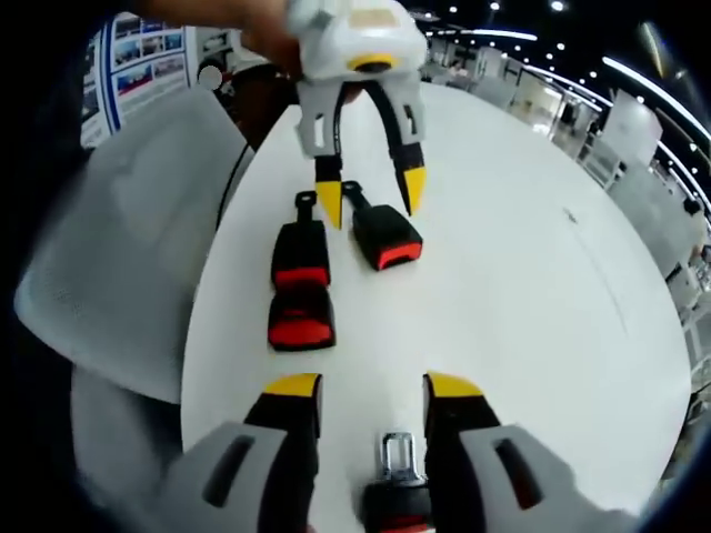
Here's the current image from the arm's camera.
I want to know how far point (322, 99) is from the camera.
5.4 in from the camera.
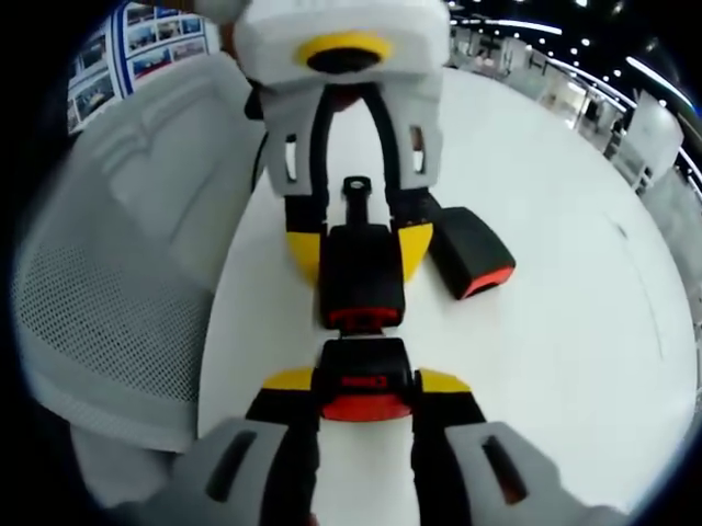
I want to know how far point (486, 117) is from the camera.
15.7 in from the camera.
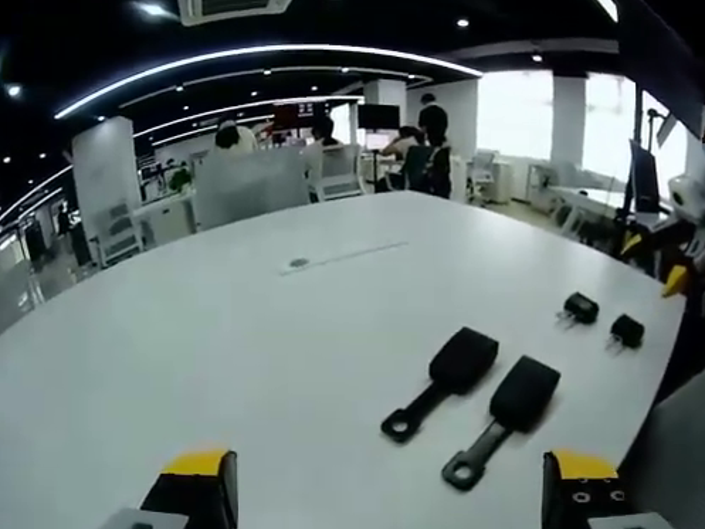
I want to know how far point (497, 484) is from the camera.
6.6 in from the camera.
